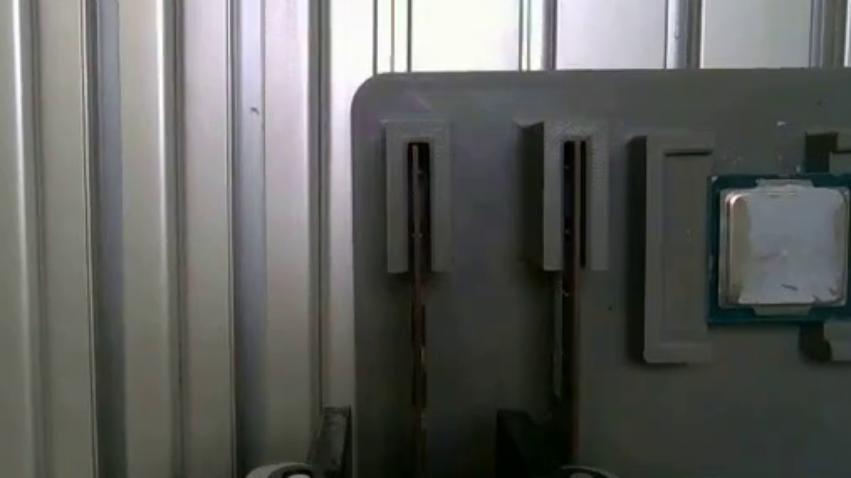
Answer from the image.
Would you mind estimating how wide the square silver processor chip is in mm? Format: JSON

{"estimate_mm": 33}

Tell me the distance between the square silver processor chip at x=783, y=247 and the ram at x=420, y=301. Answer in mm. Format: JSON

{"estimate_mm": 90}

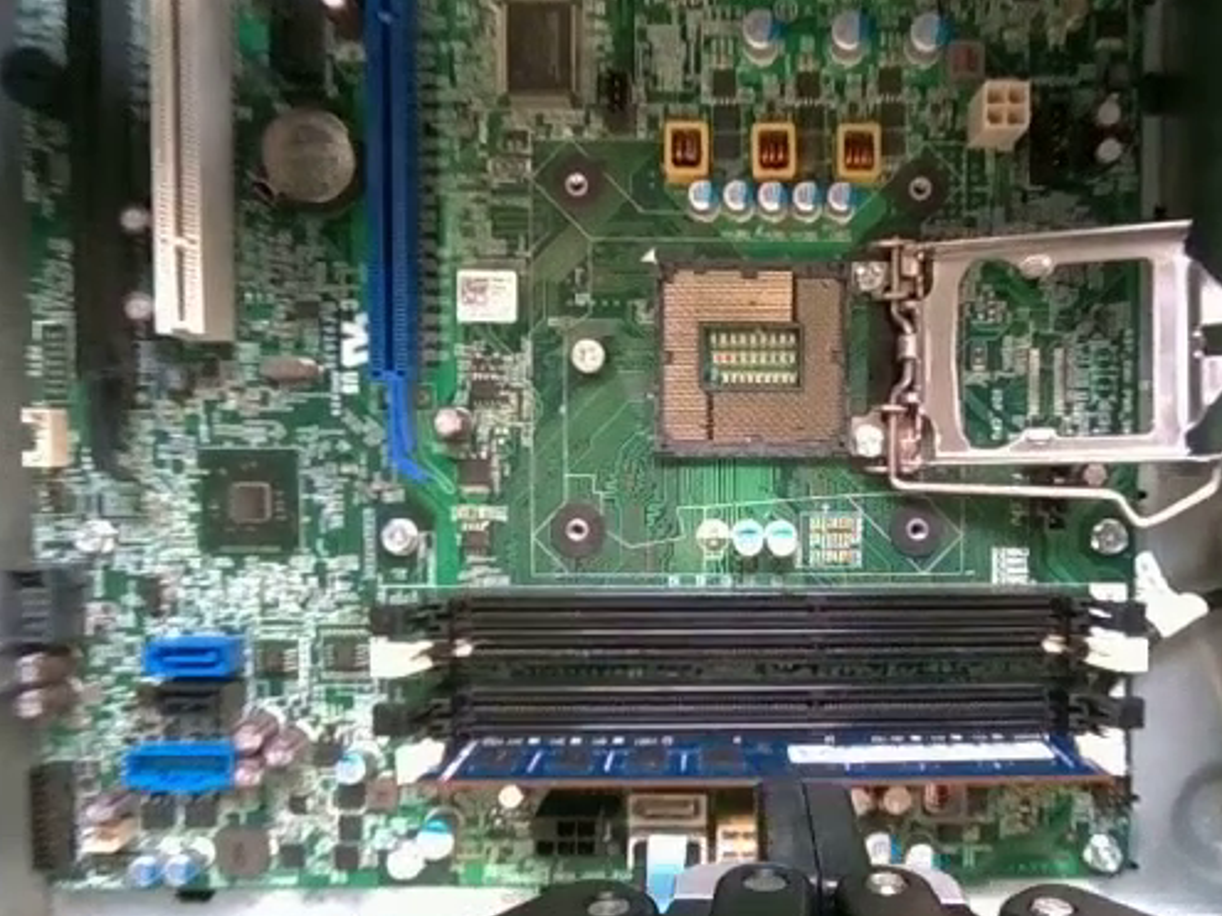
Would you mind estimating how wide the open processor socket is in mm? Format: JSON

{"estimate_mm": 39}

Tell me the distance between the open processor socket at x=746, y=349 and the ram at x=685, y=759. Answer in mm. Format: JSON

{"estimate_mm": 88}

